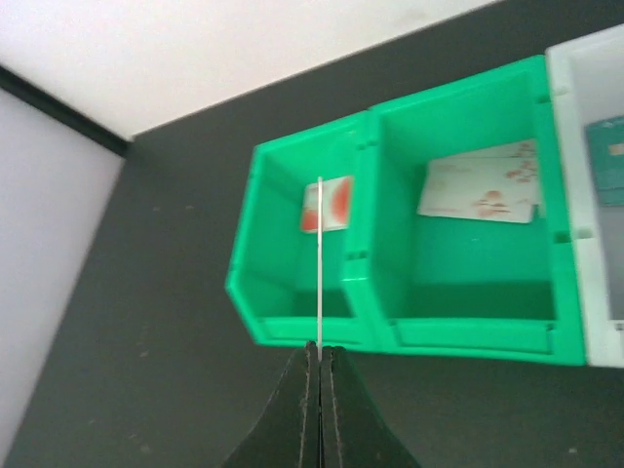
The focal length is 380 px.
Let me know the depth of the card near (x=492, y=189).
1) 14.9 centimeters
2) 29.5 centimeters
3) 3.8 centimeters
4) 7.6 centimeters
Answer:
2) 29.5 centimeters
